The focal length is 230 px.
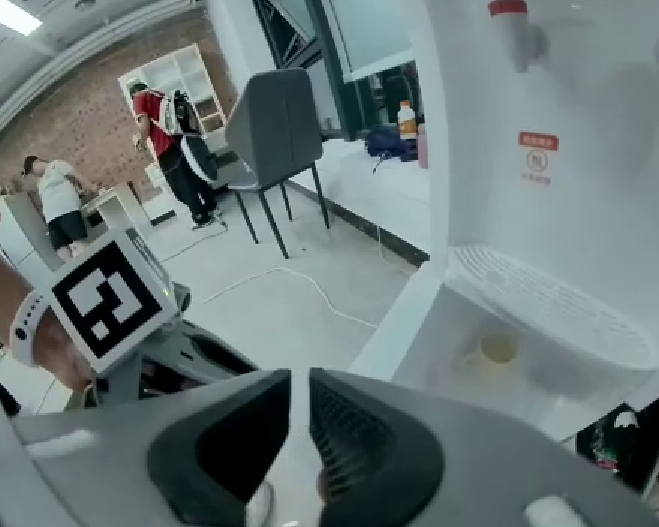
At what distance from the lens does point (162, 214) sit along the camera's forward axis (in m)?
2.570

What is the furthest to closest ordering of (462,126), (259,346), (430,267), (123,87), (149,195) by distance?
(149,195)
(123,87)
(259,346)
(430,267)
(462,126)

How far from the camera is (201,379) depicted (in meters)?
0.133

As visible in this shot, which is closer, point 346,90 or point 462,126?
point 462,126

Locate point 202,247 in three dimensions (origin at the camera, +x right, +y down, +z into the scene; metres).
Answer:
(-0.962, -0.118, 1.552)

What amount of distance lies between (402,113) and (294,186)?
1.324m

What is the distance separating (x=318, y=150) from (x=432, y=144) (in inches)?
35.99

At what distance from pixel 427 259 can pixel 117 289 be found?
0.865 m

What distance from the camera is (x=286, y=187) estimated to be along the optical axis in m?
2.127

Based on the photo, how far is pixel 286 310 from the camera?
2.885 feet

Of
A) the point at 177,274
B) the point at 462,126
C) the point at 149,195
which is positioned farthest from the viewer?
the point at 149,195

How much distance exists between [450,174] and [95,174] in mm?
3672

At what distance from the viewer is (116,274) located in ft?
0.301

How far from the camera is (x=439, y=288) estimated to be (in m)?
0.288

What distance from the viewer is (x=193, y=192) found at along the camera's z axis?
1708mm

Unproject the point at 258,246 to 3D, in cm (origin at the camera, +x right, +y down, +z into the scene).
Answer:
(-44.1, -10.7, 135.3)

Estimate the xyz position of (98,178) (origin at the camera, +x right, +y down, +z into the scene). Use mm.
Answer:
(-2949, -1100, 1909)

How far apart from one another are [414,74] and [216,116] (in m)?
2.447

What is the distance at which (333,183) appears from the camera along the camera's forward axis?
1.248 metres

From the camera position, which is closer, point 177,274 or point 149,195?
point 177,274

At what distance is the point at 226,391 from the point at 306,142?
40.37 inches

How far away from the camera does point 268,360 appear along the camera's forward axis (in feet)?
2.338
